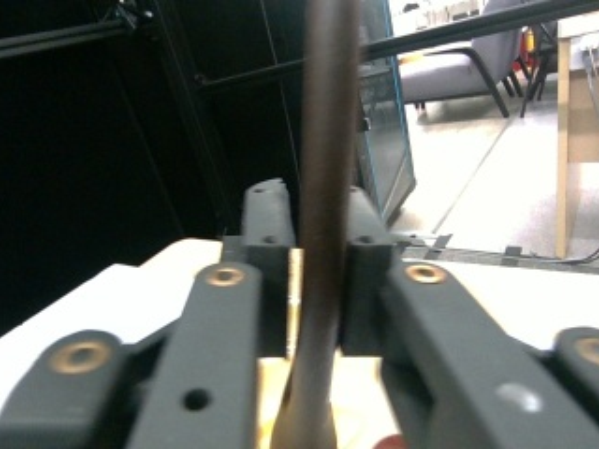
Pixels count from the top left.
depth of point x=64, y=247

I'd say 108.4cm.

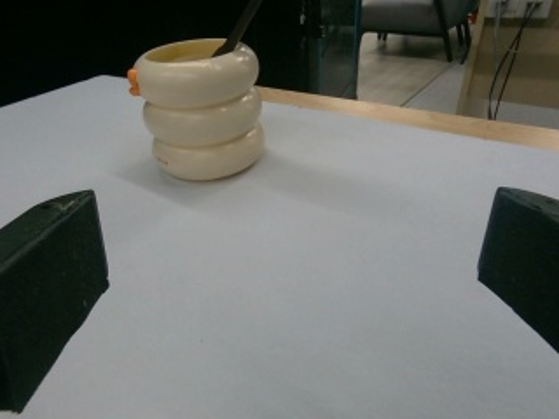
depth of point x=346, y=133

I'd say 39.2cm.

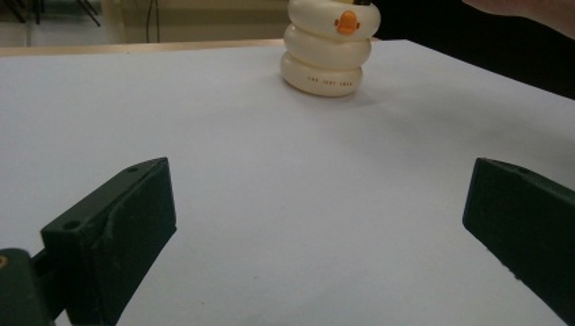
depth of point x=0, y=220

I'd say 15.5cm.

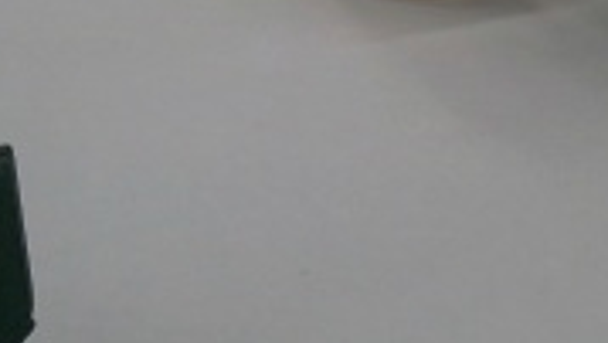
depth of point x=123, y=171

I'd say 21.7cm.

